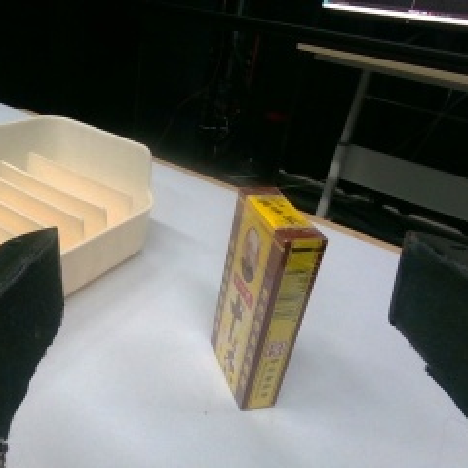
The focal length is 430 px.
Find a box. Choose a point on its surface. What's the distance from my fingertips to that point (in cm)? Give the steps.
Where the fingertips would meet: pixel (218, 258), depth ≈ 11.2 cm
Box: pixel (275, 242), depth ≈ 20.4 cm
Forward = object depth - fingertip depth = 20.4 - 11.2 = 9.2 cm
Right of the fingertips ≈ 3.5 cm
Down from the fingertips ≈ -0.2 cm
Straight-line distance = √(forward² + right² + down²) = √(9.2² + 3.5² + (-0.2)²) = 9.8 cm
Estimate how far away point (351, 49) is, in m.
1.19
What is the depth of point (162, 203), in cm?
47.9
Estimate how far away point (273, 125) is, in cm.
217.2
